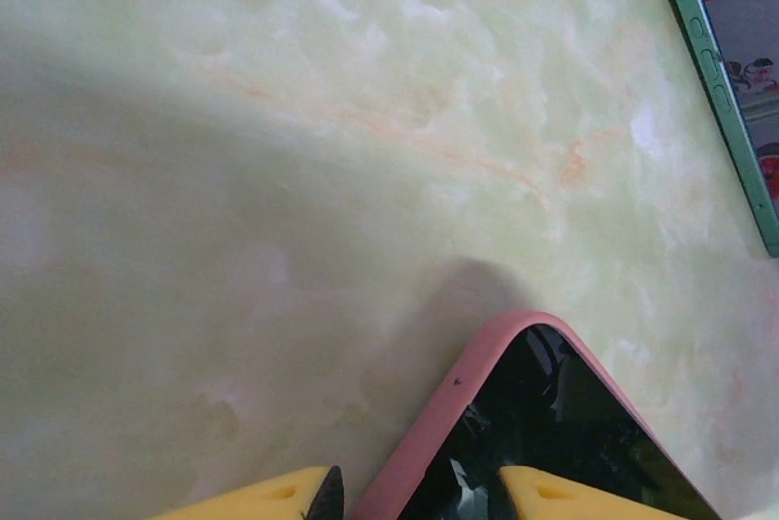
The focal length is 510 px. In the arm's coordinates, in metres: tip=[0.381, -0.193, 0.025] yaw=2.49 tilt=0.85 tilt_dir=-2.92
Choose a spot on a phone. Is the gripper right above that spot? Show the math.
Phone: pixel (565, 430)
Where the gripper would land: (412, 457)
Error right in the image: about 0.040 m
Error up in the image: about 0.003 m
Image right, in the arm's axes = (cos(yaw), sin(yaw)) = (cos(2.49), sin(2.49)) = (-0.795, 0.606)
Image up, in the arm's axes = (-sin(yaw), cos(yaw)) = (-0.606, -0.795)
Move = error right * image right + error up * image up = 0.040 * (-0.795, 0.606) + 0.003 * (-0.606, -0.795) = (-0.034, 0.022) m
New position = tip + move = (0.381, -0.193) + (-0.034, 0.022) = (0.347, -0.171) m
Length of the move = sqrt((-0.034)^2 + 0.022^2) = 0.040 m
Lined up (within 0.02 m)? 0.040 >= 0.02, so no
